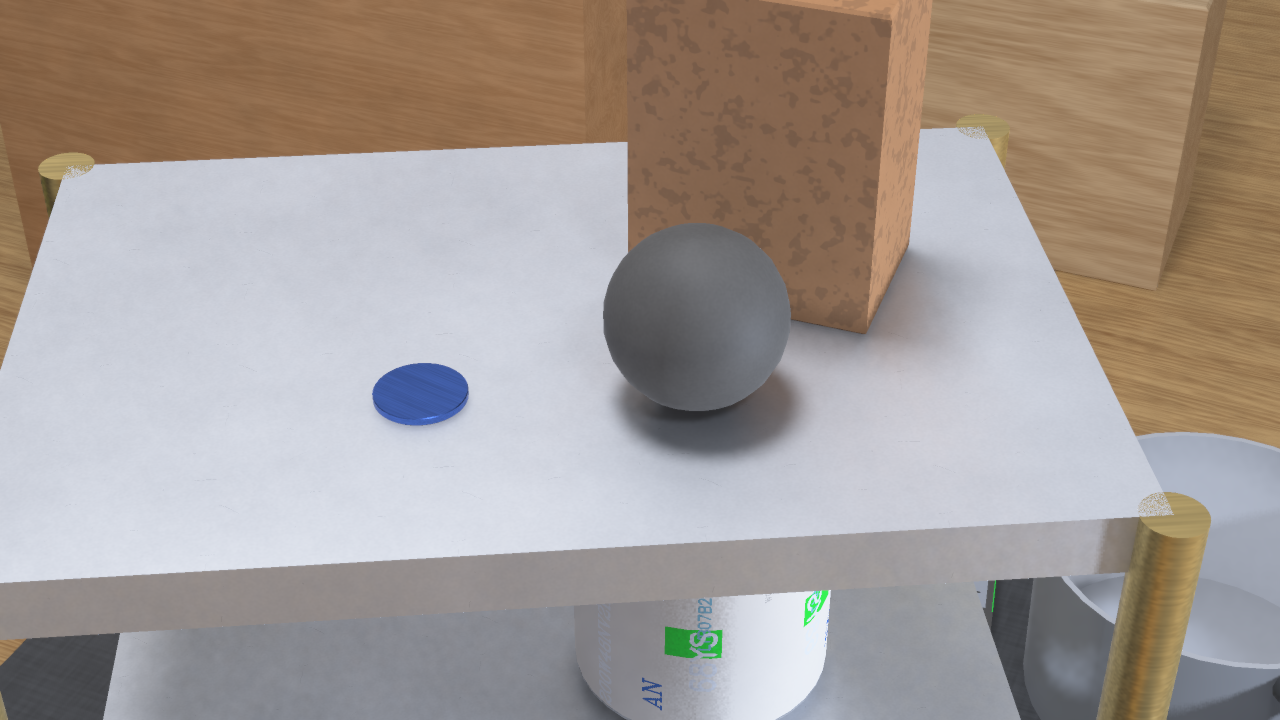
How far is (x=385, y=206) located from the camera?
51.3 centimetres

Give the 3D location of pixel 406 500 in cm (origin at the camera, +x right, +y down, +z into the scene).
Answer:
(-5.1, 3.1, 41.1)

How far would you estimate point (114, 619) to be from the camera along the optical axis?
1.306 feet

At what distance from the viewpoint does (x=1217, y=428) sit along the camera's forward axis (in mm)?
2202

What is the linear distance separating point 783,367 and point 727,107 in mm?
63

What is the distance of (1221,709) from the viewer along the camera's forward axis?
84.3 cm

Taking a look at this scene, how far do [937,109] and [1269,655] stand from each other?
1531mm

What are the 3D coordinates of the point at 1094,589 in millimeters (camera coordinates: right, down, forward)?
(241, 122, 1001)

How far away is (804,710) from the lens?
21.44 inches

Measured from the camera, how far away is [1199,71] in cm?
228.4

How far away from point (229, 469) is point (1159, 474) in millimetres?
661

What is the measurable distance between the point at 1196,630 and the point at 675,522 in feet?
2.113

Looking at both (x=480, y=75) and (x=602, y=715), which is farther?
(x=480, y=75)

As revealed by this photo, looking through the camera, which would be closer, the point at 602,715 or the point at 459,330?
the point at 459,330

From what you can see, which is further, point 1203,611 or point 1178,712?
point 1203,611

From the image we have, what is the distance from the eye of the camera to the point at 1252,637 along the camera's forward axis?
972 mm

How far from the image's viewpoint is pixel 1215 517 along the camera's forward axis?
3.234ft
